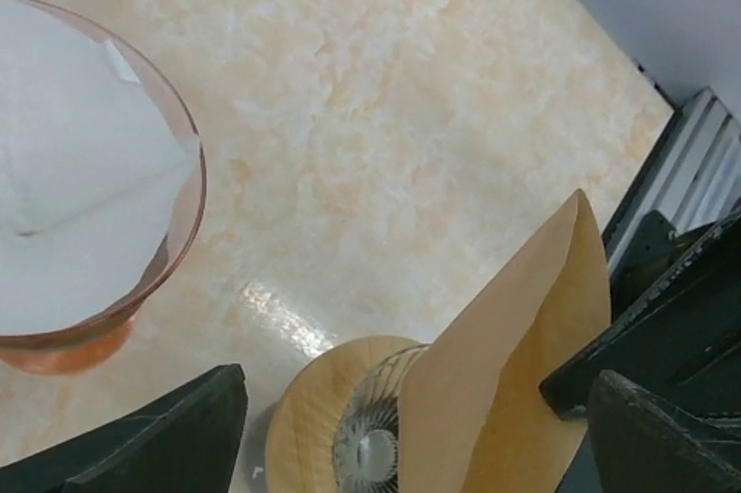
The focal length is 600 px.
the tan fan-shaped paper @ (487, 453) left or right of hand ... right
